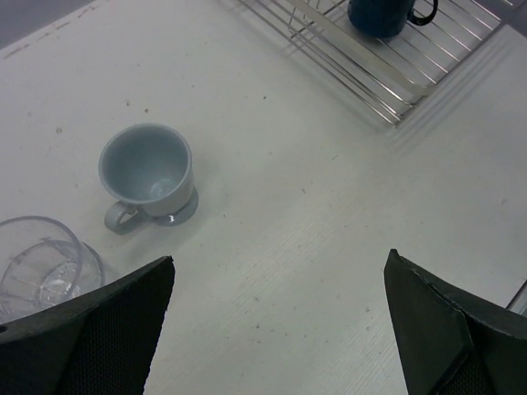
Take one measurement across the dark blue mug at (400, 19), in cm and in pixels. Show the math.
Physical size ≈ 11.7 cm
Endpoints: (349, 19), (432, 19)
Apparent size = 432 - 349 = 83 px
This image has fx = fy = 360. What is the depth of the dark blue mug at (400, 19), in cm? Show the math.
Depth = focal length * physical size / apparent size = 360 * 11.7 / 83 = 50.7 cm
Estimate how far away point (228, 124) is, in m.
0.465
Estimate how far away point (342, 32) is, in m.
0.396
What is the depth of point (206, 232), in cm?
41.4
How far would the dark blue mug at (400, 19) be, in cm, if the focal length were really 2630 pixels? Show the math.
Depth = focal length * physical size / apparent size = 2630 * 11.7 / 83 = 370.7 cm
